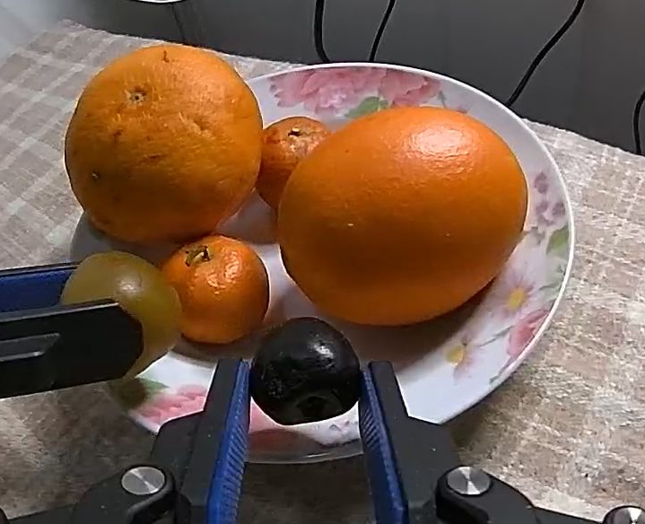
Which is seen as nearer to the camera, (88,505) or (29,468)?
(88,505)

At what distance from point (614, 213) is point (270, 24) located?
0.39m

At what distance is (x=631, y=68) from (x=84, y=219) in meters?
0.34

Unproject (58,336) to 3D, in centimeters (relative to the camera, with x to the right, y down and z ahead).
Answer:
(-5.6, 1.6, 10.7)

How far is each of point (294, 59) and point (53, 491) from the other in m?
0.44

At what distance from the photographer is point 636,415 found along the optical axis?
15.2 cm

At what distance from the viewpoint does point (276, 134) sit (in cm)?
20.6

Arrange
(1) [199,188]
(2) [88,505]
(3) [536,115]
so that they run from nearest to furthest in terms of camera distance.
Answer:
(2) [88,505], (1) [199,188], (3) [536,115]

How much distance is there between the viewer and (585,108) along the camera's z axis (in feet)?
1.18

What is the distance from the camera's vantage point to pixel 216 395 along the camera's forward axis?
104mm

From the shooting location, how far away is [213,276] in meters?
0.17

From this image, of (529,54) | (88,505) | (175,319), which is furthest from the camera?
(529,54)

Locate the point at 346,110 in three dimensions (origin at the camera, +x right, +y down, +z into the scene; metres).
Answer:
(0.011, -0.067, 0.237)

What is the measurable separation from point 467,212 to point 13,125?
0.32 metres

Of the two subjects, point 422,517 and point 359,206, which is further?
point 359,206

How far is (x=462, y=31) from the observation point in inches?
14.82

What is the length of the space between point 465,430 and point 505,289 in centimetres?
4.5

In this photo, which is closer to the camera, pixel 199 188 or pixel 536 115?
pixel 199 188

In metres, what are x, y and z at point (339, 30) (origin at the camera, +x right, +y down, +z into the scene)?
(0.016, -0.199, 0.445)

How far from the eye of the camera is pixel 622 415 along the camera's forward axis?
0.503ft

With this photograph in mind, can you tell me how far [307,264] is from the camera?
0.15 m

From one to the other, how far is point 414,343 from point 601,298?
7.5 cm

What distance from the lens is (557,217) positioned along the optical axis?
16.8cm
